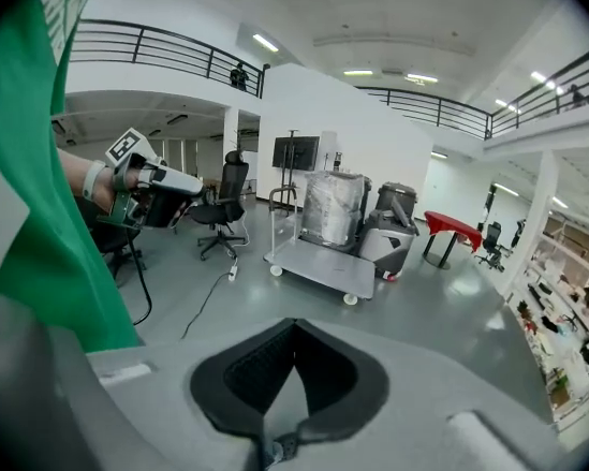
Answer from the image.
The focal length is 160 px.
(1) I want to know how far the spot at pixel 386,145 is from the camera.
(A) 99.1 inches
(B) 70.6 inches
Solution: (A) 99.1 inches
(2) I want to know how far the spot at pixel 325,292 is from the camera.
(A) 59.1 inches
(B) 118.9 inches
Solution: (A) 59.1 inches
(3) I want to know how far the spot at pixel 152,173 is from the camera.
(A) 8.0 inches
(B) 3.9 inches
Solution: (A) 8.0 inches
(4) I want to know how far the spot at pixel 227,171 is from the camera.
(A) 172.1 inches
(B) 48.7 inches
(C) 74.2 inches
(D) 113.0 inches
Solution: (C) 74.2 inches
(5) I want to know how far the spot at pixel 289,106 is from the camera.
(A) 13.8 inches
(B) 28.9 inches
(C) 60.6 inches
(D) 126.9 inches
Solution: (D) 126.9 inches
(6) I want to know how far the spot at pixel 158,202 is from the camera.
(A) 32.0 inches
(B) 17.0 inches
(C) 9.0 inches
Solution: (C) 9.0 inches
